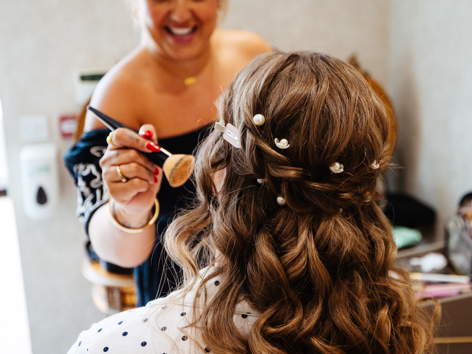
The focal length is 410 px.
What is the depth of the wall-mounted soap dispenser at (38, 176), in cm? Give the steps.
Edge pixels: (37, 143), (41, 219)
Real span ≈ 32.3 cm
Span in pixels = sqrt((41 - 37)^2 + (219 - 143)^2) = 76 px
Distance = focal length * real span / span in pixels = 410 * 32.3 / 76 = 174.2 cm
